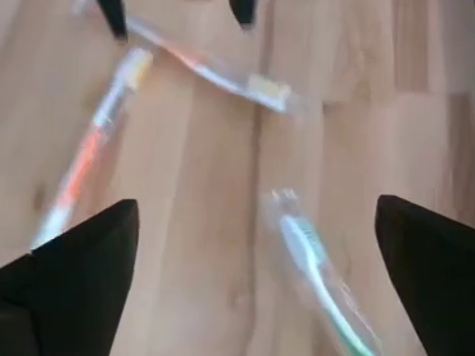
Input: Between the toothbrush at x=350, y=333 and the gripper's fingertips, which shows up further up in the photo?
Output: the gripper's fingertips
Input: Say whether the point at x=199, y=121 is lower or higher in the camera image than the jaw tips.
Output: higher
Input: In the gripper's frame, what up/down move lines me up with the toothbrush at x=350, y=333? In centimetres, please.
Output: 10.2 down
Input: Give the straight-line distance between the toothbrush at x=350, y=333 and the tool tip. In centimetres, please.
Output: 13.1
